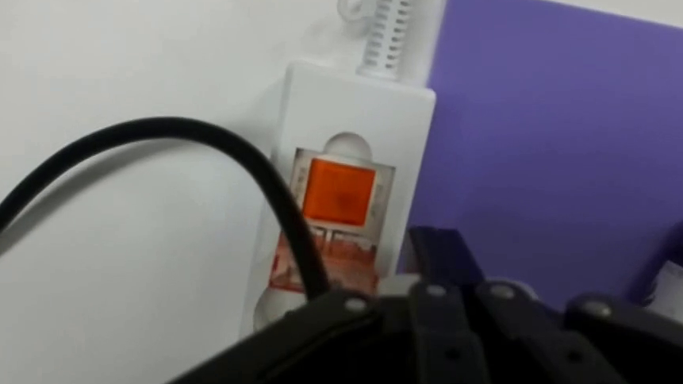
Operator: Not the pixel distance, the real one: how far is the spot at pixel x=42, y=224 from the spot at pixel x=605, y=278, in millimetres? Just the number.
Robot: 224
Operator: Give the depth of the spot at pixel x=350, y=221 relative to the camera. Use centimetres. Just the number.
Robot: 18.8
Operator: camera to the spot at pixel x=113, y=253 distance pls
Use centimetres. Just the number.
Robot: 22.8
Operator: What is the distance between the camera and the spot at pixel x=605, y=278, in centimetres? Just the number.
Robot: 23.6
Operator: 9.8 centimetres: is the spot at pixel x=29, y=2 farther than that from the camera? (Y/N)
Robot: Y
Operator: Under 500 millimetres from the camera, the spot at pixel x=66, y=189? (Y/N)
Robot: Y
